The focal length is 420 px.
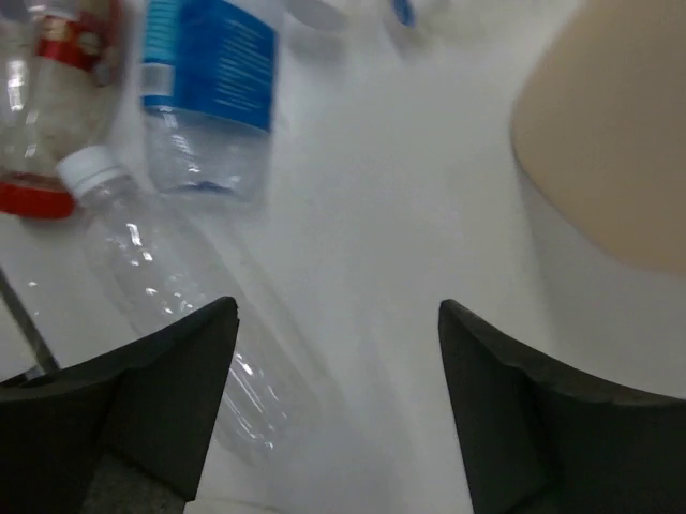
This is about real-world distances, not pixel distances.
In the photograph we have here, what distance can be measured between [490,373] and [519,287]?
260mm

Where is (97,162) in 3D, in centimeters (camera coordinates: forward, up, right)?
(23.7, 5.2, -14.5)

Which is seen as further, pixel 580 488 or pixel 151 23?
pixel 151 23

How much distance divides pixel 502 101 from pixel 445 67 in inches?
1.98

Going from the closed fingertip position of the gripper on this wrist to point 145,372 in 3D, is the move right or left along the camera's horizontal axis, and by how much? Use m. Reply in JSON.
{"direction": "left", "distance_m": 0.036}

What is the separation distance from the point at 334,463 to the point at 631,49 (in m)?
0.358

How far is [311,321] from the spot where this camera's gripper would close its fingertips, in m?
0.159

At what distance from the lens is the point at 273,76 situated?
10.35 inches

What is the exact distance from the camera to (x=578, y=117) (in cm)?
28.4

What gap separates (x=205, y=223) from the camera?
0.283 metres

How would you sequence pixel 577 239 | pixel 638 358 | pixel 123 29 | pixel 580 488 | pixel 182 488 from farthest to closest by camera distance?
1. pixel 638 358
2. pixel 577 239
3. pixel 123 29
4. pixel 182 488
5. pixel 580 488

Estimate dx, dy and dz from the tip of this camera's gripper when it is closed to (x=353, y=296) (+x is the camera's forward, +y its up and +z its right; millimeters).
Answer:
(158, -12, 6)

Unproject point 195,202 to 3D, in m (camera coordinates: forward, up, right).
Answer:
(0.280, 0.034, -0.105)

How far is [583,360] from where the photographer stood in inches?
13.81

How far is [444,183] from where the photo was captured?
311mm

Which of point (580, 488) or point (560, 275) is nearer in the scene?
point (580, 488)

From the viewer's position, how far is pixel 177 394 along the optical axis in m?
0.100

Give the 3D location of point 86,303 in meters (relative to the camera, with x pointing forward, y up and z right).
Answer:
(0.274, -0.033, -0.175)

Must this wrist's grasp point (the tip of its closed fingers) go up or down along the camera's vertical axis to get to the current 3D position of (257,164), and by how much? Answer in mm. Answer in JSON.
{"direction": "up", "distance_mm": 80}

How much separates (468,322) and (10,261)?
28.9 centimetres

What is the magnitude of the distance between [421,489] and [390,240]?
203 millimetres

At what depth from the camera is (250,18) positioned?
0.238m

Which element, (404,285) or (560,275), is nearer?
(404,285)

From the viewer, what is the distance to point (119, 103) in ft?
0.868

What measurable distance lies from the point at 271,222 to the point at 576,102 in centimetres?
22.4

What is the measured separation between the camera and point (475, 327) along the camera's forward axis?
4.45 inches

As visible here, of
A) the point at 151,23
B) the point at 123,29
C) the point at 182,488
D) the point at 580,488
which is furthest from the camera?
the point at 123,29
